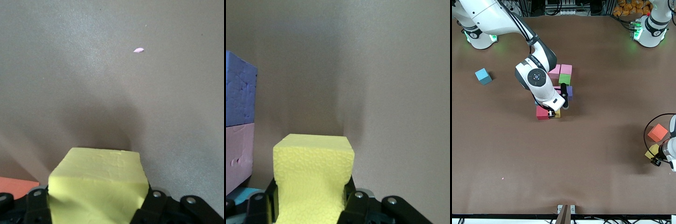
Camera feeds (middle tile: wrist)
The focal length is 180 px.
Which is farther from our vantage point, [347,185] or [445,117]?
[445,117]

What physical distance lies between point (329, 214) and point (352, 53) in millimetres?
161

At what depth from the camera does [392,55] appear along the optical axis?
20.7cm

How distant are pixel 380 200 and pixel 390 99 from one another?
4.58 inches

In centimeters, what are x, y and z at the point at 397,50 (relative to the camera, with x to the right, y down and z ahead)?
(6.6, -7.0, 20.7)

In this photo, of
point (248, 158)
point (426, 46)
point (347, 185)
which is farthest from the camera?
point (426, 46)

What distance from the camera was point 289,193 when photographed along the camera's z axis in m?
0.132

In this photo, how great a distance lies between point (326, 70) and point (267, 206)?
14.6 centimetres

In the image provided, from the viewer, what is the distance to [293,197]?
0.133 meters

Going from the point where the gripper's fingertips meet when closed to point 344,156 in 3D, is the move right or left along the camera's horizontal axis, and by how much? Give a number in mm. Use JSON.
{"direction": "right", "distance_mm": 27}

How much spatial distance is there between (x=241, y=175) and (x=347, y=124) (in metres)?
0.123

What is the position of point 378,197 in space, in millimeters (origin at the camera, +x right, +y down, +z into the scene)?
(45, 98, 209)

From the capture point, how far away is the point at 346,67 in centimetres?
20.4

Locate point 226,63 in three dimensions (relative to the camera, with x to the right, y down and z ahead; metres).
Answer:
(-0.088, -0.038, 0.136)

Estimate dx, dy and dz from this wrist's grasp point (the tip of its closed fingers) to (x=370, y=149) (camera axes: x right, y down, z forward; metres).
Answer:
(0.059, -0.018, 0.045)

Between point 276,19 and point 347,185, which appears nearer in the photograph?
point 347,185

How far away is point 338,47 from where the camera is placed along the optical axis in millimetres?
203

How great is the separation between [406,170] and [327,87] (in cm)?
13.2

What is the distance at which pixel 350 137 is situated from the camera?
20.6 cm

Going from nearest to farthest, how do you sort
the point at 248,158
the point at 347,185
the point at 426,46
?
1. the point at 347,185
2. the point at 248,158
3. the point at 426,46

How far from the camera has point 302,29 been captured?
7.88 inches

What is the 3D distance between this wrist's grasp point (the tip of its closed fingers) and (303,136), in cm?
3.9

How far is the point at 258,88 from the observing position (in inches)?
7.79

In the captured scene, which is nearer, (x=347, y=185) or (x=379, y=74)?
(x=347, y=185)

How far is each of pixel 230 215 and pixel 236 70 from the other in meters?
0.111

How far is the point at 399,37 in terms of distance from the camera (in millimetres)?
207

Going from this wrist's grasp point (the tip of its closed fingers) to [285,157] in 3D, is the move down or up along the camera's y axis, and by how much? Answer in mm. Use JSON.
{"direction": "up", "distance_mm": 27}
